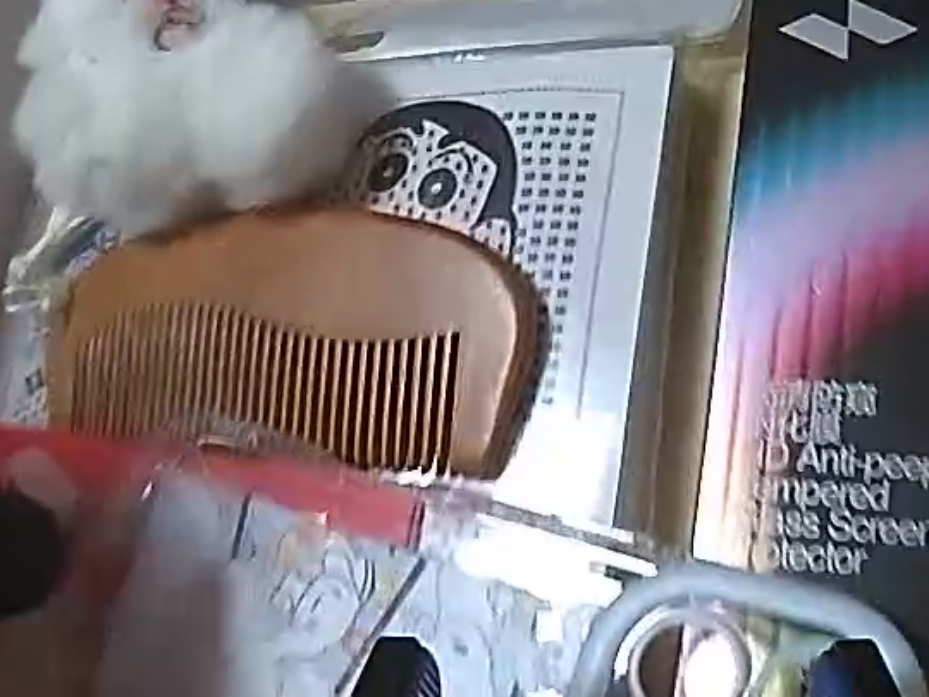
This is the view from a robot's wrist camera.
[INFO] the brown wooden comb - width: 1.7 inches
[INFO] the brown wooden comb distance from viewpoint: 7.3 inches
